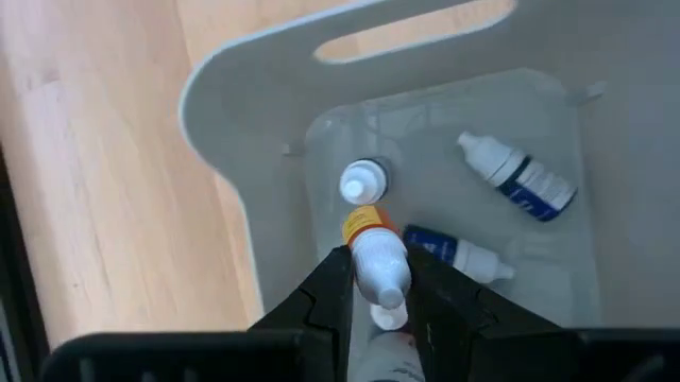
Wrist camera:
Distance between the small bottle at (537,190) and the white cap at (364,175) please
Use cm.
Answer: Best guess: 7.4 cm.
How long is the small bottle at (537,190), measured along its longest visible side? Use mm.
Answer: Roughly 51 mm at its longest.
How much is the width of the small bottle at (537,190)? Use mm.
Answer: Somewhere near 18 mm.
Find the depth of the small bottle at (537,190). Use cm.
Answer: The camera is 14.1 cm from the small bottle at (537,190).
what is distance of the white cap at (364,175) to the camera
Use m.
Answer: 0.124 m from the camera.
